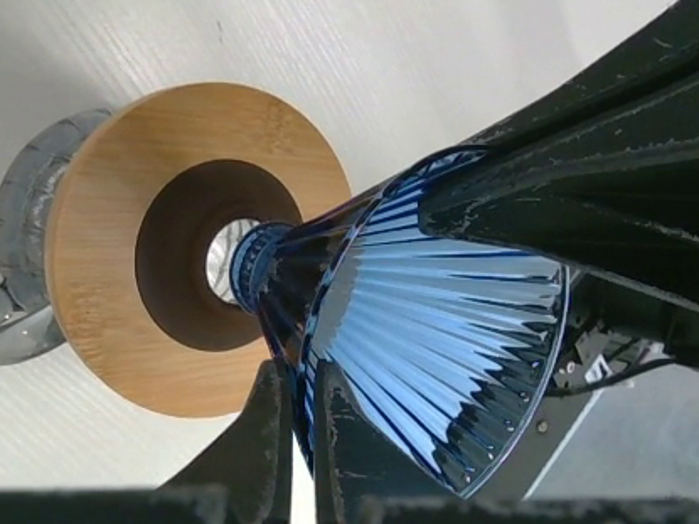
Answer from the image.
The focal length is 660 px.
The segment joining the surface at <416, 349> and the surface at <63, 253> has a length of 111 millimeters.
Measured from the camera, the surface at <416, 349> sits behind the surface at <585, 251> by 31 millimeters.
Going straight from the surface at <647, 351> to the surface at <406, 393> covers 522 millimeters.
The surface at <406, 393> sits 193 millimeters from the camera.
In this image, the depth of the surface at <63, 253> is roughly 196 millimeters.
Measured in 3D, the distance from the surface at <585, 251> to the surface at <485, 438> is 60 millimeters.
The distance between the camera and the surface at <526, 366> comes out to 193 millimeters.
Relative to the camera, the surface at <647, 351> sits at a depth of 639 millimeters.
